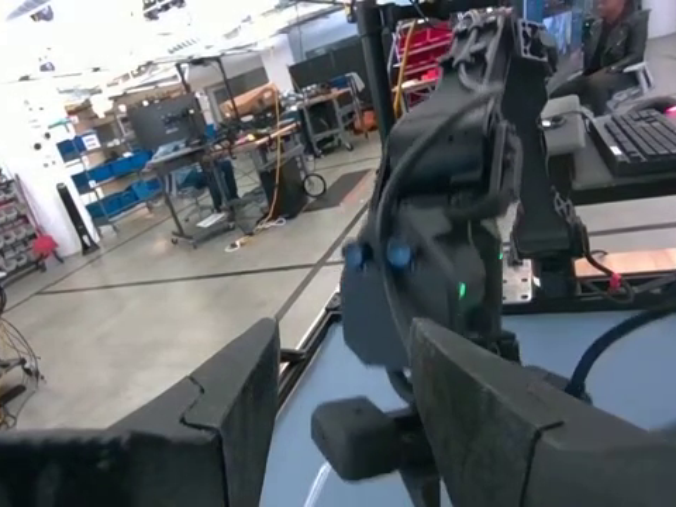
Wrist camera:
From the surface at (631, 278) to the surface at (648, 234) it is two hundred thirteen centimetres.
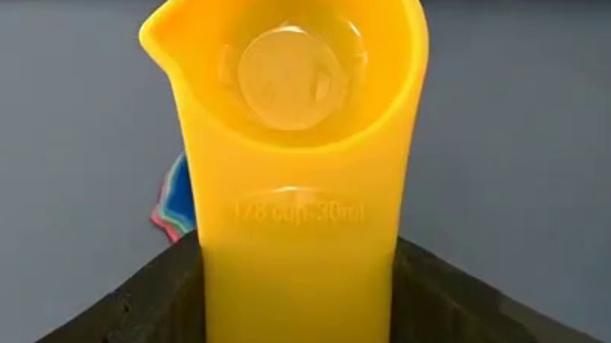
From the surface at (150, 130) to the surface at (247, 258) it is twenty-seven centimetres.
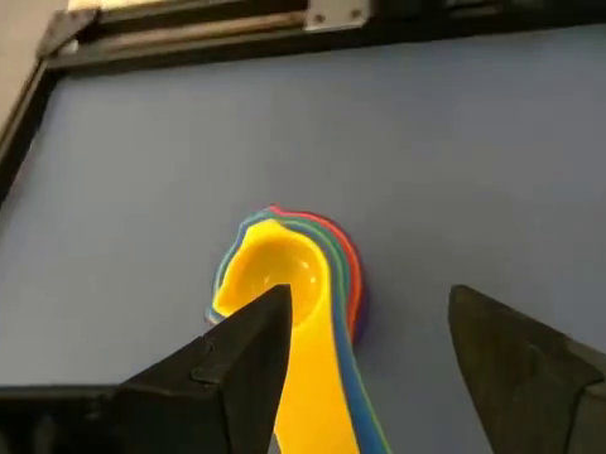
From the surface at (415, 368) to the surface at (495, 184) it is thirteen centimetres.
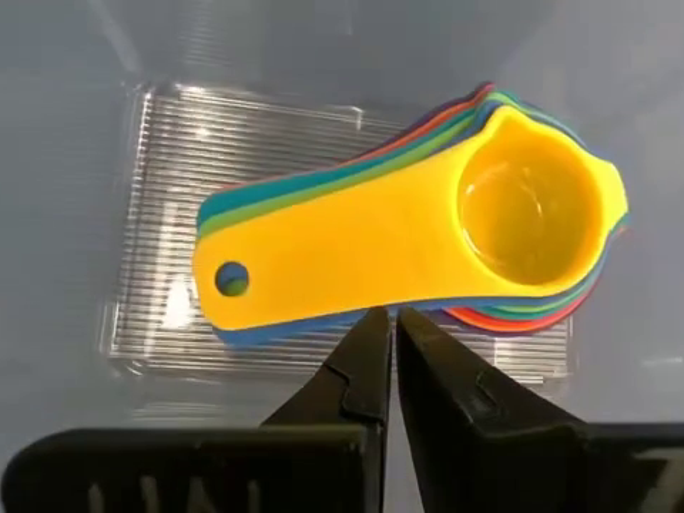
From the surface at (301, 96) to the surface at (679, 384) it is twenty-four centimetres.
